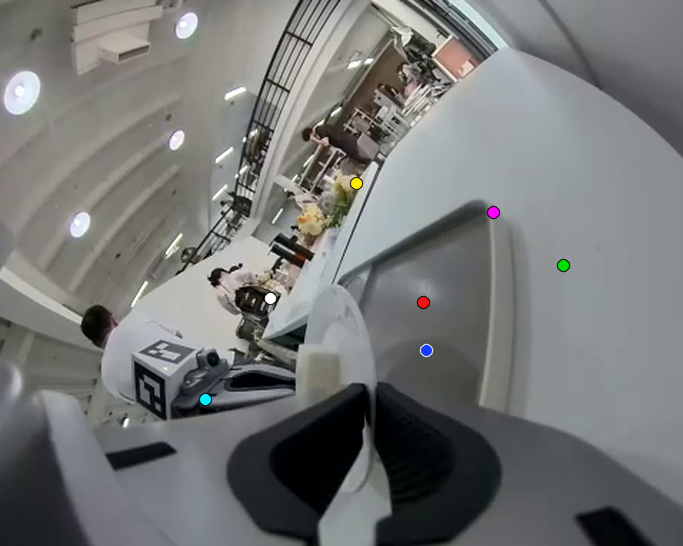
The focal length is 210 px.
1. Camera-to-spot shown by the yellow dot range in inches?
34.0 inches
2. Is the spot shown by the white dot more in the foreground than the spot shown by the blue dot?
no
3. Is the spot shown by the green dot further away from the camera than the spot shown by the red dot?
no
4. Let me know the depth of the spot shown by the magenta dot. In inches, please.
5.8 inches
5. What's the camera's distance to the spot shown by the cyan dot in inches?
7.2 inches
